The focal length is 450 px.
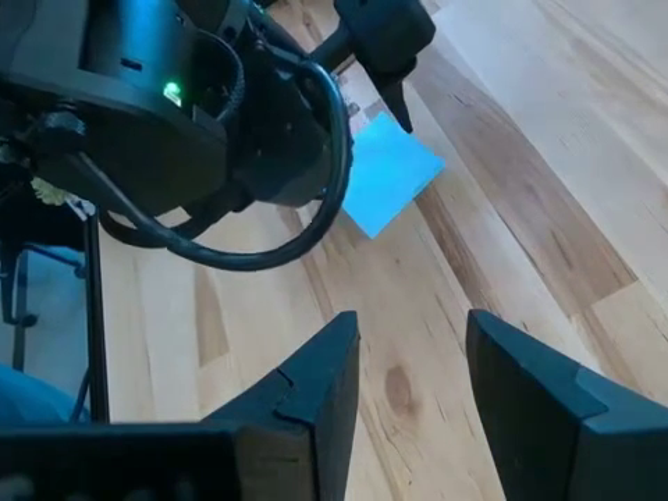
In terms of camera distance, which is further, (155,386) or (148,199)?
(155,386)

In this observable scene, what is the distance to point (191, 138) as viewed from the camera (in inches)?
6.01

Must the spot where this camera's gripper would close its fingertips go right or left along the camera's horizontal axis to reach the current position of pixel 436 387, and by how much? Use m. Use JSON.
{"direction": "right", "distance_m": 0.041}

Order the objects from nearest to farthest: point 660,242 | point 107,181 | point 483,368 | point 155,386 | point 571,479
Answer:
1. point 571,479
2. point 483,368
3. point 107,181
4. point 660,242
5. point 155,386

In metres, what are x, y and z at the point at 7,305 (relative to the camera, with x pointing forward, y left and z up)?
(2.091, 1.411, -0.240)

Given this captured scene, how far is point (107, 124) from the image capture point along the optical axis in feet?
0.467

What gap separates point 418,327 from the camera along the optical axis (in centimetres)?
28.4

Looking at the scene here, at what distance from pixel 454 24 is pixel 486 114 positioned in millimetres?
100

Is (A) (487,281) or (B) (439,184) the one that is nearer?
(A) (487,281)

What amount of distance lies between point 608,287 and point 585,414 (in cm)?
21.5

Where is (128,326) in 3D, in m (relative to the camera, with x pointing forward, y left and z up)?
(0.424, 0.183, -0.068)

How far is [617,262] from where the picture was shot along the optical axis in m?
0.239

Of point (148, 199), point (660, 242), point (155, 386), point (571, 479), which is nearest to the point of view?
point (571, 479)

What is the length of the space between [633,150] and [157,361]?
1.258 feet

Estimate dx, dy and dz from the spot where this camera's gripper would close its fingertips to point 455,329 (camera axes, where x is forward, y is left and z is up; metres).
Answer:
(0.164, -0.054, -0.029)

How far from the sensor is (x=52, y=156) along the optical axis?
0.483 feet

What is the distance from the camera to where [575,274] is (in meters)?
0.247

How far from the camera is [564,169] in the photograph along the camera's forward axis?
27.3 cm

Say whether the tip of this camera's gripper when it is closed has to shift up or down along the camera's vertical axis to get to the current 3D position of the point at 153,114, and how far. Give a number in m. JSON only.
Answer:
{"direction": "up", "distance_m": 0.060}

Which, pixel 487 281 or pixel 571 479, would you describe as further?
pixel 487 281

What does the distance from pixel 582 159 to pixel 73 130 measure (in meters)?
0.267

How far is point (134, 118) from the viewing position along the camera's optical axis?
5.56 inches

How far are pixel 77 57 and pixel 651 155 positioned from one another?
0.284 m

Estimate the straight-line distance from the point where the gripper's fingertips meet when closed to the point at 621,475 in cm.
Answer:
6.1

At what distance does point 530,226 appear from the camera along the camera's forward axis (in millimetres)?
271

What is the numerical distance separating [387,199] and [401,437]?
159 millimetres

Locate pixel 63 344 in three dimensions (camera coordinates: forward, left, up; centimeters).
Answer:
(188.8, 106.7, -37.4)
